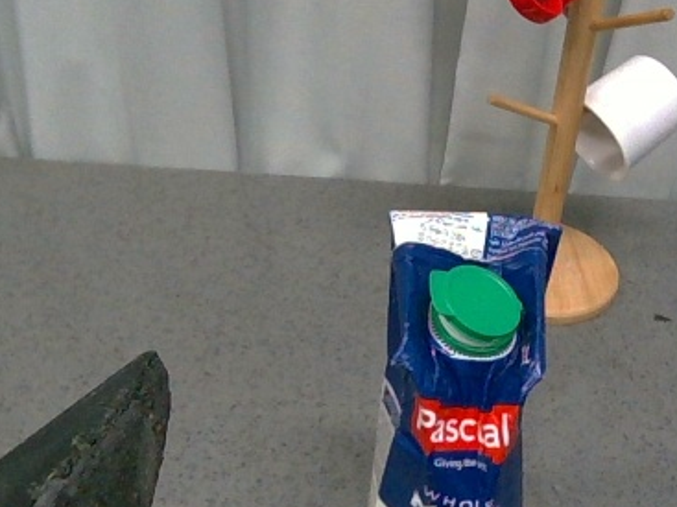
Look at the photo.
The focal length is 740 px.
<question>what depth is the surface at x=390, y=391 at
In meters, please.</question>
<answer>That's 0.279 meters.</answer>
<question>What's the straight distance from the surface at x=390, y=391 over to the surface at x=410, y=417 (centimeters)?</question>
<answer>I'd say 2.4 centimeters.</answer>
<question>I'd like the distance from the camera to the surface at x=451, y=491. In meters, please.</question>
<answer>I'd estimate 0.254 meters.</answer>
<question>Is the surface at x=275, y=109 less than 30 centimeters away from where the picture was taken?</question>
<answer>no</answer>
